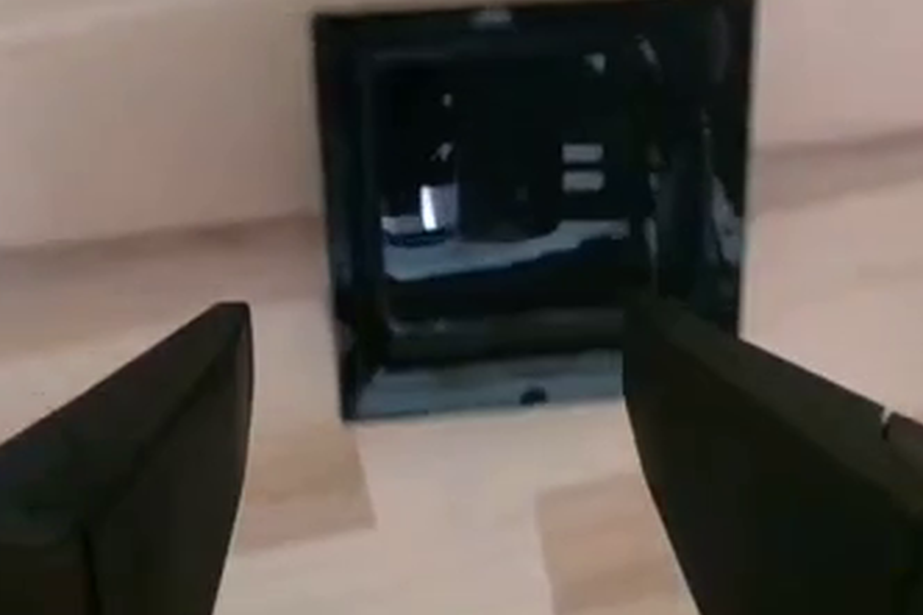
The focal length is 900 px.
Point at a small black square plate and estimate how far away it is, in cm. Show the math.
Location: (537, 123)
Edges: (327, 217), (743, 191)
Size in the image = sqrt((743 - 327)**2 + (217 - 191)**2) = 417 px
True size ~ 6.3 cm
Depth = focal length * true size / size in the image = 900 * 6.3 / 417 = 13.6 cm
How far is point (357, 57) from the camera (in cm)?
12.6
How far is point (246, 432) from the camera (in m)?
0.101
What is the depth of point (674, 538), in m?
0.093
